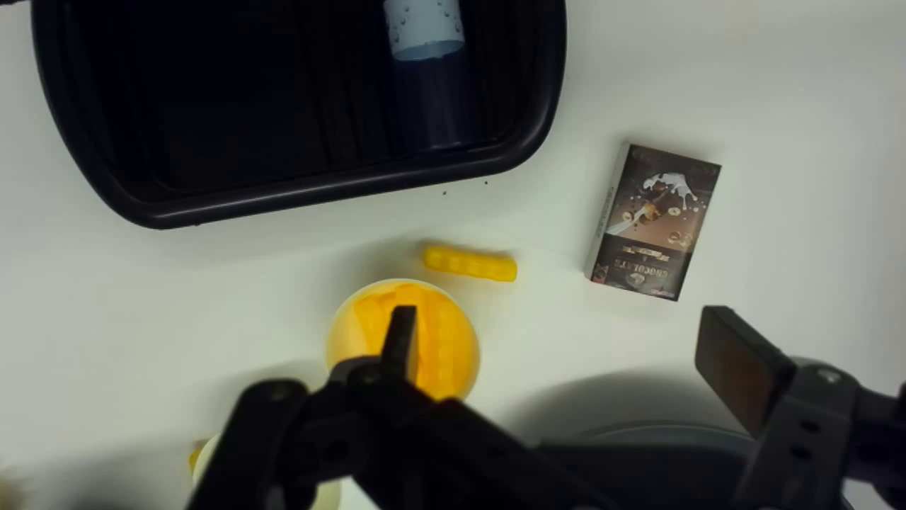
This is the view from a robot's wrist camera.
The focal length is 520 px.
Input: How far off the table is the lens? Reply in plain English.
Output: The camera is at 289 mm.
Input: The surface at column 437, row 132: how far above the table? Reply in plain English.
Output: It's 25 mm up.
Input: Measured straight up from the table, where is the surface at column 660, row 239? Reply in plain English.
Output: It's 20 mm up.
